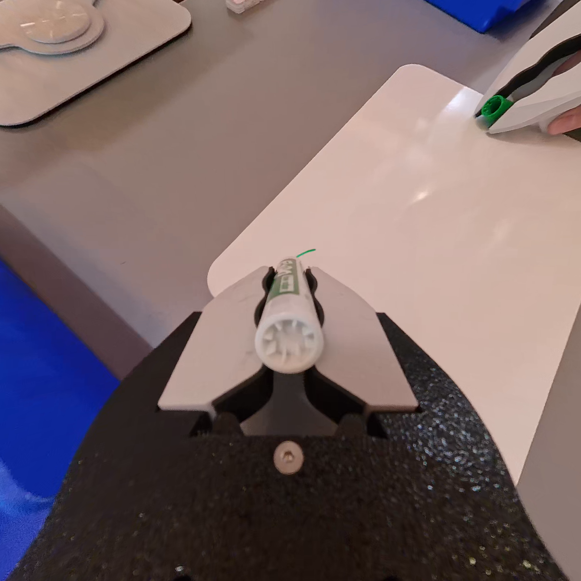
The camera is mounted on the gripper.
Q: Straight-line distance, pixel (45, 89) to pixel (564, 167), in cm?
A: 47.5 centimeters
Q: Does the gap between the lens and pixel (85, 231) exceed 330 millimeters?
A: no
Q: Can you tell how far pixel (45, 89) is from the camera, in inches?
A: 8.7 inches
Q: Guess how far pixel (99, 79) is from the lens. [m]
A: 0.228 meters
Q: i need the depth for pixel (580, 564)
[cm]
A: 13.1 centimeters
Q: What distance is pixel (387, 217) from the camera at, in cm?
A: 19.7 centimeters
